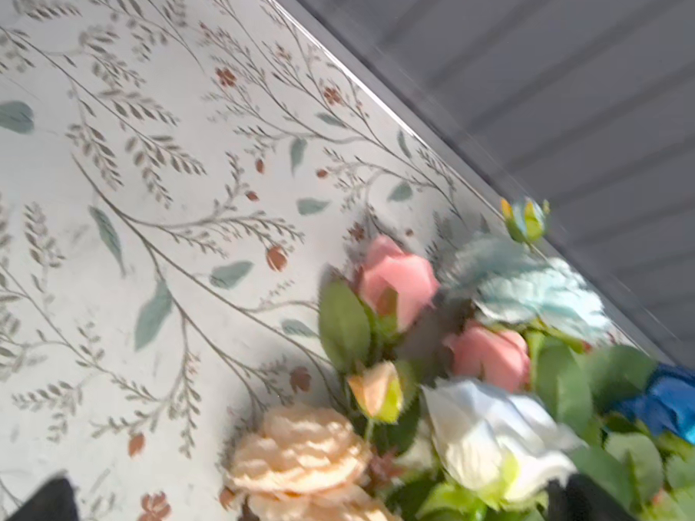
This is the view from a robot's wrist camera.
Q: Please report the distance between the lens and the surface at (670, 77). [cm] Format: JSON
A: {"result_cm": 39.0}
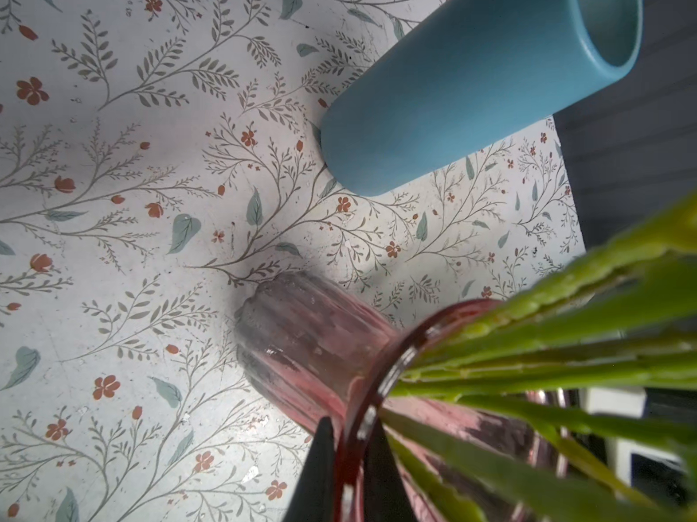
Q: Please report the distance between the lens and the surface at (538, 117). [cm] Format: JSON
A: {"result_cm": 15.9}
